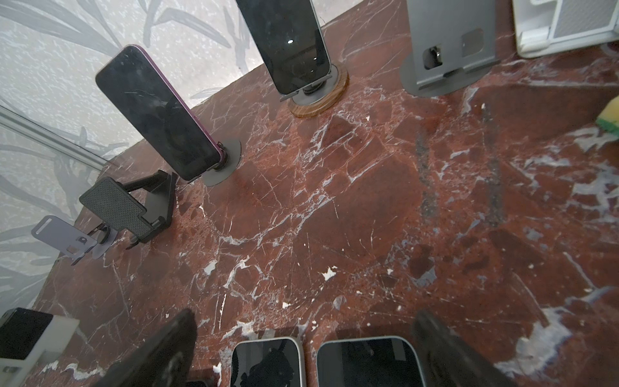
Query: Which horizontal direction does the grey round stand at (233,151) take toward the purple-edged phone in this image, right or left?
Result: left
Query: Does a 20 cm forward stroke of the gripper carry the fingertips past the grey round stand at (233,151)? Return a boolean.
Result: false
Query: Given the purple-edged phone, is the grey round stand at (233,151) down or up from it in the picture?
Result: down
